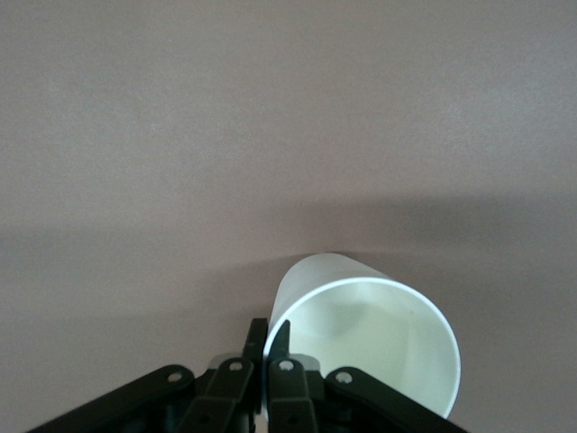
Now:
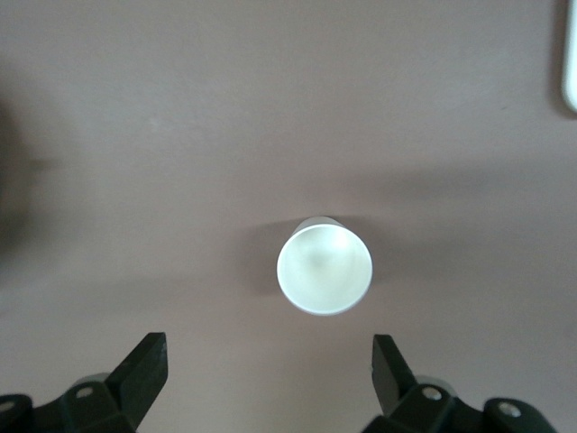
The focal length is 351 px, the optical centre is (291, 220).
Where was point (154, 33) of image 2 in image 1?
out of view
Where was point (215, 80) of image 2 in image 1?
[156, 20]
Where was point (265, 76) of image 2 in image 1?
[240, 15]
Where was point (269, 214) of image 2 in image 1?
[240, 247]
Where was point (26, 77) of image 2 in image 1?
out of view
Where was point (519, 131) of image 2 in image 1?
out of view
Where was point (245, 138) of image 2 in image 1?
[204, 118]
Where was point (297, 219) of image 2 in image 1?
[287, 258]
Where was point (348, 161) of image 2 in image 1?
[376, 162]
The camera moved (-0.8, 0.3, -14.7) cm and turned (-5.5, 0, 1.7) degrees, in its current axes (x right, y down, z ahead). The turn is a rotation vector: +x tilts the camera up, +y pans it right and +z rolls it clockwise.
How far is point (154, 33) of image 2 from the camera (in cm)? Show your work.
Same point in image 1: out of view, so can't triangulate
Depth by eye ≈ 32.4 cm
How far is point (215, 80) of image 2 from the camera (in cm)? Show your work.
Same point in image 1: (156, 20)
Lens distortion: small
Without the rotation = (156, 20) rotated by (5.5, 0, -1.7) degrees = (141, -23)
Parallax in y = -23 − 80 = -103 px
Pixels from centre = -23 − 220 = -243 px
Depth = (focal length × move down − pixels from centre × move ahead) / parallax = (351 × 0.3 − (-243) × (-14.7)) / (-103) = (105.3 − 3572.1) / (-103) = -3466.8 / (-103) = 33.7 cm
